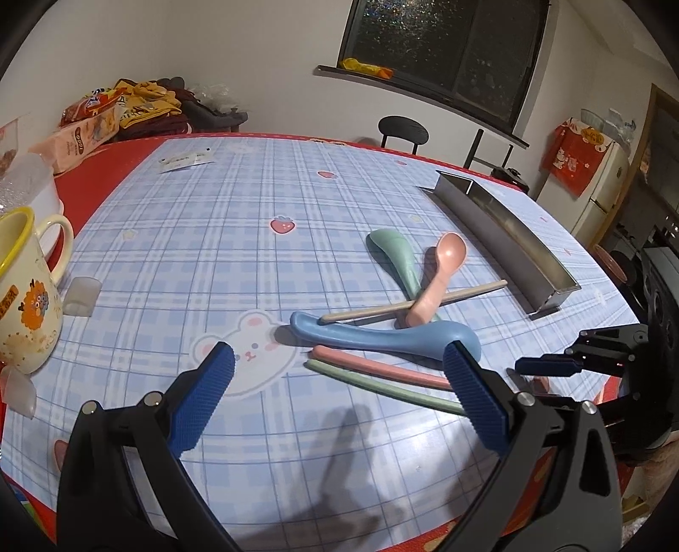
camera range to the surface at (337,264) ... 23 cm
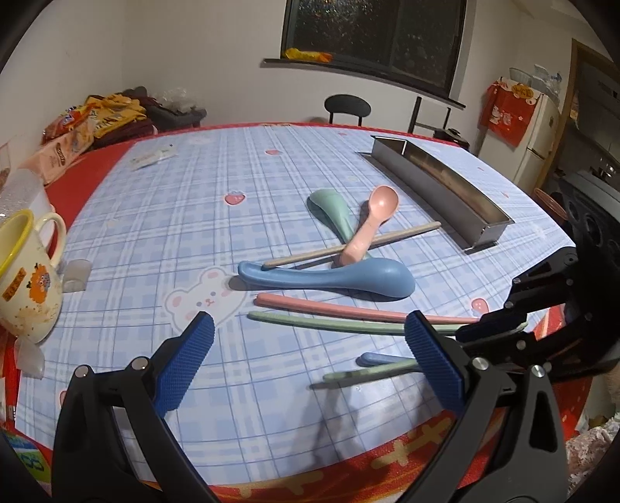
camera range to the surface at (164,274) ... 17 cm
